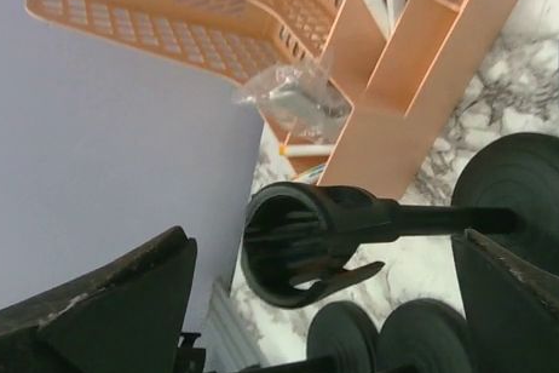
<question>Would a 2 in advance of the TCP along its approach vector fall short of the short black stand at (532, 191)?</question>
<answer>Yes</answer>
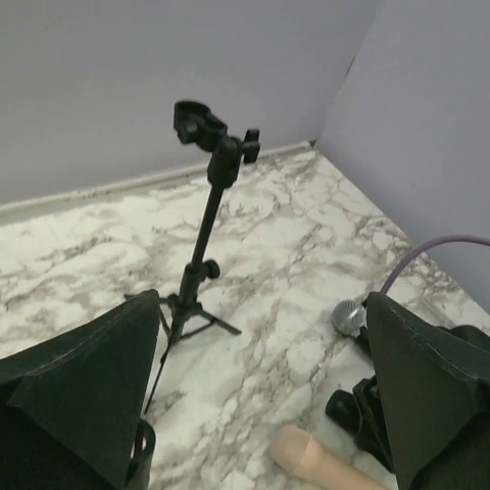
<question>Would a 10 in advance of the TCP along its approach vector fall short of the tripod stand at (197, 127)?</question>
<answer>No</answer>
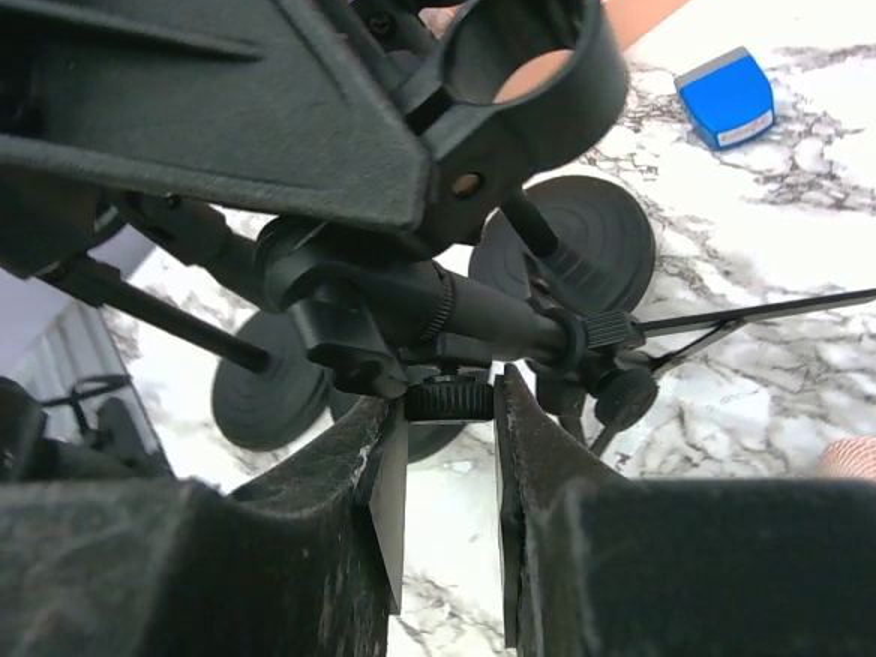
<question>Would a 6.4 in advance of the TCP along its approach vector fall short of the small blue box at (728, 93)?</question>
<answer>Yes</answer>
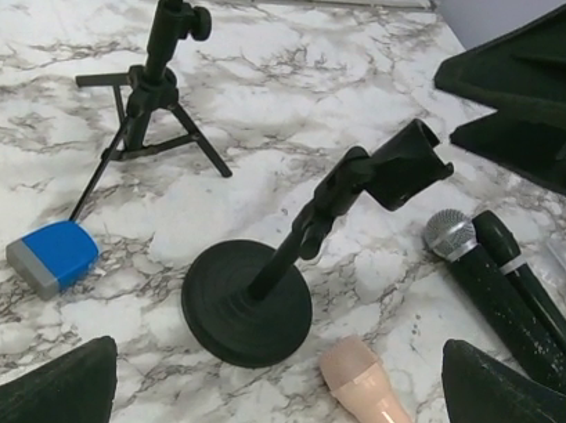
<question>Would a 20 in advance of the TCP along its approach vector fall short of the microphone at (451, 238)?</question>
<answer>No</answer>
